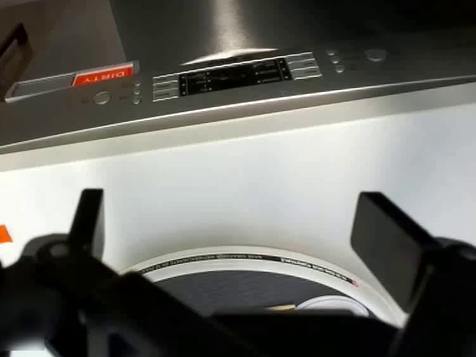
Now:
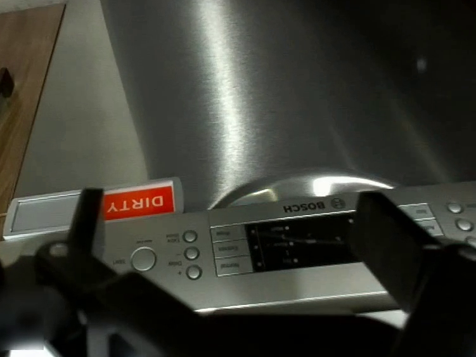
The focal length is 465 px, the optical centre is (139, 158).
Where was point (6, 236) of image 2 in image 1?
[7, 99]
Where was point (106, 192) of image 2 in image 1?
[83, 73]
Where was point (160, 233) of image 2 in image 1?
[117, 85]
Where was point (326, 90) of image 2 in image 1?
[263, 11]
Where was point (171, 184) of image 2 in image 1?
[132, 65]
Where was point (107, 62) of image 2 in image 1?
[100, 15]
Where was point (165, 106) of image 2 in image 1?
[138, 31]
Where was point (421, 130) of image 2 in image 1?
[326, 23]
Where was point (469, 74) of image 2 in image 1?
out of view
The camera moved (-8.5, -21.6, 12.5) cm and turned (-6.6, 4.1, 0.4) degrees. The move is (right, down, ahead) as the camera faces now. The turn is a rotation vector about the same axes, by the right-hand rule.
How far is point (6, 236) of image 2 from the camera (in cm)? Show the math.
Match in image 1: (7, 99)
Lens distortion: small
Corrected for the turn = (7, 99) rotated by (6.6, -4.1, -0.4) degrees = (-34, 42)
Shift in y = 42 − 236 = -194 px
Pixels from centre = 42 − 158 = -116 px
Depth = (focal length × move down − pixels from centre × move ahead) / shift = (465 × (-21.6) − (-116) × 12.5) / (-194) = (-10044 − (-1450)) / (-194) = -8594 / (-194) = 44.3 cm
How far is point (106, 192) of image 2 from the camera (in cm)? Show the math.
Match in image 1: (83, 73)
Lens distortion: small
Corrected for the turn = (83, 73) rotated by (6.6, -4.1, -0.4) degrees = (46, 15)
Shift in y = 15 − 192 = -177 px
Pixels from centre = 15 − 158 = -143 px
Depth = (focal length × move down − pixels from centre × move ahead) / shift = (465 × (-21.6) − (-143) × 12.5) / (-177) = (-10044 − (-1787.5)) / (-177) = -8256.5 / (-177) = 46.6 cm
